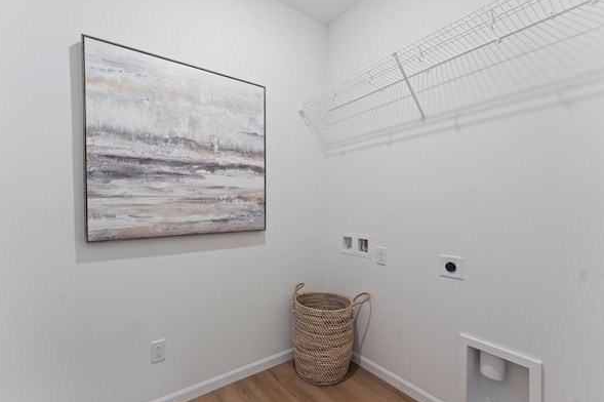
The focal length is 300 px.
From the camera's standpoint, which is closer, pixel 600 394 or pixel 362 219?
pixel 600 394

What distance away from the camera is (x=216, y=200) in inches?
66.7

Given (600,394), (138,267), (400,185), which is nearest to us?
(600,394)

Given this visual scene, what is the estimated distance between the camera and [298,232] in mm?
2118

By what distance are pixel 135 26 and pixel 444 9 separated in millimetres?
1564

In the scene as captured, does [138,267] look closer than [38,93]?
No

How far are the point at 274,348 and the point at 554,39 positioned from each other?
2.16 meters

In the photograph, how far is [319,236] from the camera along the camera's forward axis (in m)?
2.24

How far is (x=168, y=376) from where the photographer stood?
61.7 inches

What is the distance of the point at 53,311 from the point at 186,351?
26.1 inches

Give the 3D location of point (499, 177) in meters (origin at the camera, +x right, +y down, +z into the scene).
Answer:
(0.89, -0.10, 1.36)

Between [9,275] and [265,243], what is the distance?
1208mm

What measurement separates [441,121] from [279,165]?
99 cm

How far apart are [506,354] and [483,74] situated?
4.17 feet

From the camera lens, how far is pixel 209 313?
1701 millimetres

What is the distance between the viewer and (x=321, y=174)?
225cm

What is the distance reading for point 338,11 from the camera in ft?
7.02

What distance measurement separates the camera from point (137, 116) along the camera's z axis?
56.5 inches

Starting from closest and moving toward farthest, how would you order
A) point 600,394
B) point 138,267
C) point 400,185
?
1. point 600,394
2. point 138,267
3. point 400,185

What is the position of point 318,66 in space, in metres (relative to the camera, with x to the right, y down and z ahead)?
(0.12, -1.01, 2.25)

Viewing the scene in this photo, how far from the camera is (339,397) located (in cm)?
168

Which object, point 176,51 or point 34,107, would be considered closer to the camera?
point 34,107

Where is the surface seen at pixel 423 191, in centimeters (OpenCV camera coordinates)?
(66, -5, 165)
